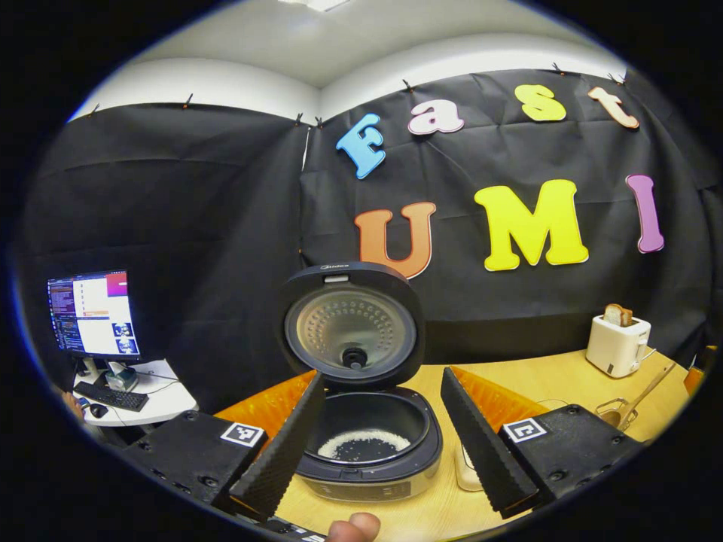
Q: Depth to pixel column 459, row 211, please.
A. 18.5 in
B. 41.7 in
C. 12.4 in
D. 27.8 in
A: D. 27.8 in
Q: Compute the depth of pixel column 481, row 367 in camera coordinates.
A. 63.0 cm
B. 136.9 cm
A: A. 63.0 cm
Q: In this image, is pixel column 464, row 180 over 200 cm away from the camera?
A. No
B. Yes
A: A. No
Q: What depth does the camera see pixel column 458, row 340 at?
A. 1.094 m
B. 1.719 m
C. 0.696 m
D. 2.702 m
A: C. 0.696 m
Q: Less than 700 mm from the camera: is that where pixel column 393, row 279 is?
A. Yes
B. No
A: A. Yes
